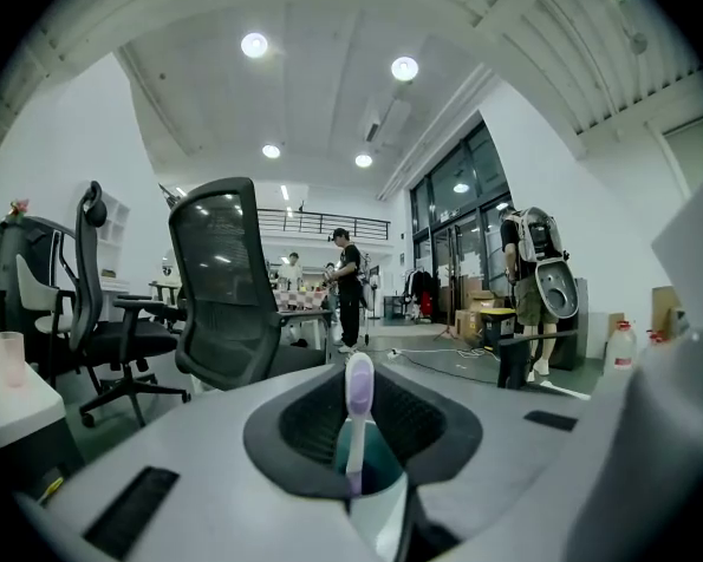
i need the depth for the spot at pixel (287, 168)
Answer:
Close to 246.4 inches.
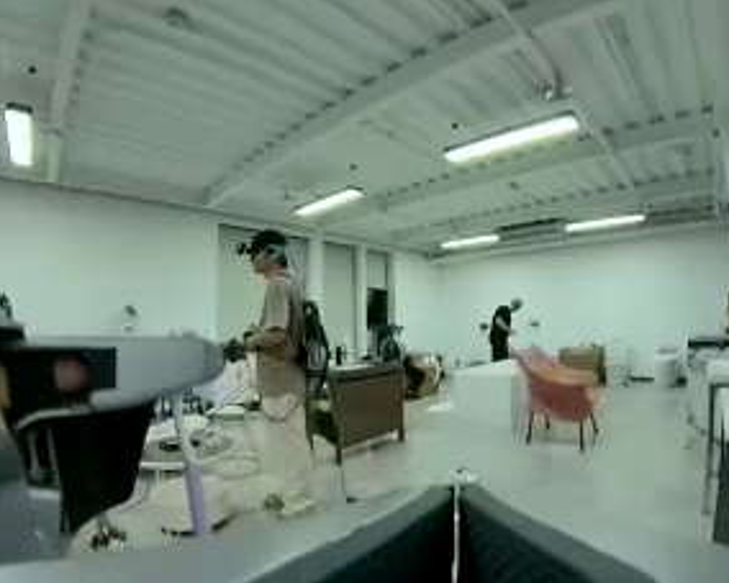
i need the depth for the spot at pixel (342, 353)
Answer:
Close to 145.6 inches.
